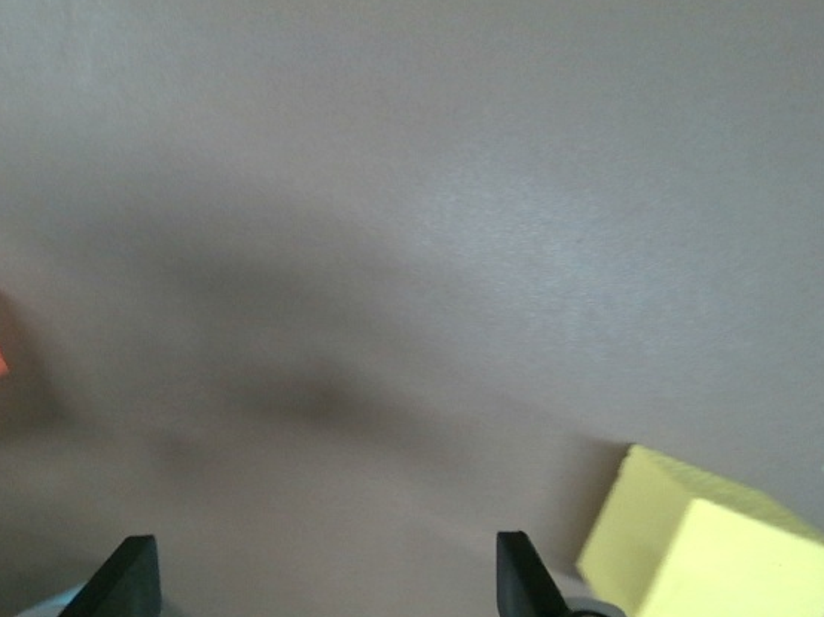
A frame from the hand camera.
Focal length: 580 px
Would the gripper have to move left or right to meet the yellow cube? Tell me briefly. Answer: The yellow cube? right.
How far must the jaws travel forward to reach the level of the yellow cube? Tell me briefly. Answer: Roughly 3.9 centimeters.
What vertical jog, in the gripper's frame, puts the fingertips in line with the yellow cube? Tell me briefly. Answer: Roughly 2.5 centimeters down.
